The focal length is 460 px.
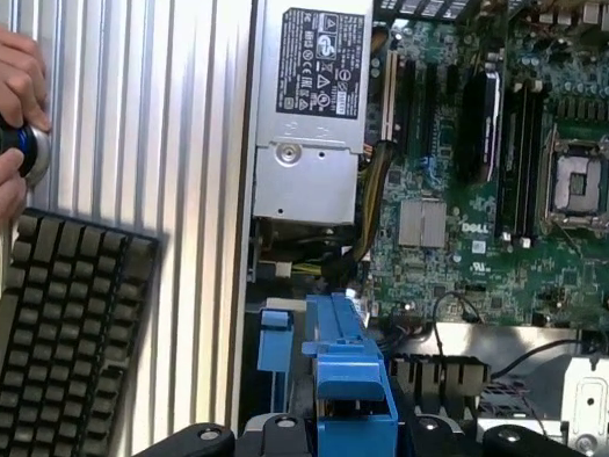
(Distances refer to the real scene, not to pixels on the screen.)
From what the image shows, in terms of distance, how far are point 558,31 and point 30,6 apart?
50.5cm

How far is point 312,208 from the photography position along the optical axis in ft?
0.935

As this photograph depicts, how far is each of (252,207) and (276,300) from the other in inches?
2.41

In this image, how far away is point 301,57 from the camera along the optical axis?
11.18 inches

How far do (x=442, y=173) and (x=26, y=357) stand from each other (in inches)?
16.56

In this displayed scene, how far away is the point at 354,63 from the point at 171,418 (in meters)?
0.373

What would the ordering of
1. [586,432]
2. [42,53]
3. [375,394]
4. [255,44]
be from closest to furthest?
[375,394] → [255,44] → [586,432] → [42,53]

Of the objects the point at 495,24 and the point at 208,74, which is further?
the point at 208,74

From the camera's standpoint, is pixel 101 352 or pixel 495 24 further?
pixel 101 352

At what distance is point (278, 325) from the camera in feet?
0.946

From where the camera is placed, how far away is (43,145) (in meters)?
0.431

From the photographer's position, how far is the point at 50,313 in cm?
40.7

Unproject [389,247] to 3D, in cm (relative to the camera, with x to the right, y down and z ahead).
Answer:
(8.1, 1.9, 43.7)

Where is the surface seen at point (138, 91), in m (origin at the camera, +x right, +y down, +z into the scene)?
(-0.160, -0.133, 0.449)

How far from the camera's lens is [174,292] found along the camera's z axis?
17.73 inches

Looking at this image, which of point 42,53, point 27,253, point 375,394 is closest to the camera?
point 375,394

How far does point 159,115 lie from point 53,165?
0.112 metres

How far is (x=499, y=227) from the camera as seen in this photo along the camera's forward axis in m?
0.436

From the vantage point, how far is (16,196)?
0.413 m

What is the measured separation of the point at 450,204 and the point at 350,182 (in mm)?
191

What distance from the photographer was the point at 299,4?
0.284 metres

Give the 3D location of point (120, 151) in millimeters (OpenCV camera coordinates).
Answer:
(-179, -75, 448)

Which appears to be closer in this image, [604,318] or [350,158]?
[350,158]
